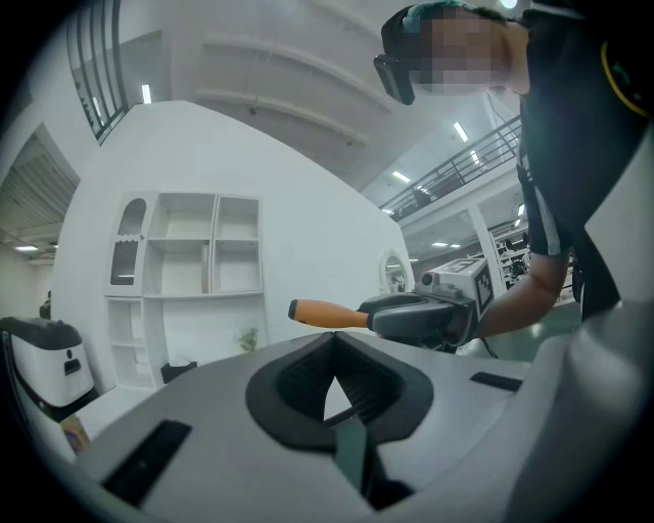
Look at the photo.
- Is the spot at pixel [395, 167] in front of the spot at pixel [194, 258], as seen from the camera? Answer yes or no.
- no
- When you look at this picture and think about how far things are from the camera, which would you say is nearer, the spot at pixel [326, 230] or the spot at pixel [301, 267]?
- Going with the spot at pixel [301, 267].
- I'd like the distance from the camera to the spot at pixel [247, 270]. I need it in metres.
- Maybe 1.1 m.
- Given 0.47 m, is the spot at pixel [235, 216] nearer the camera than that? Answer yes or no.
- no
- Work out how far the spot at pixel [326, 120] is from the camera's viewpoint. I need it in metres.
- It's roughly 3.8 m from the lens.
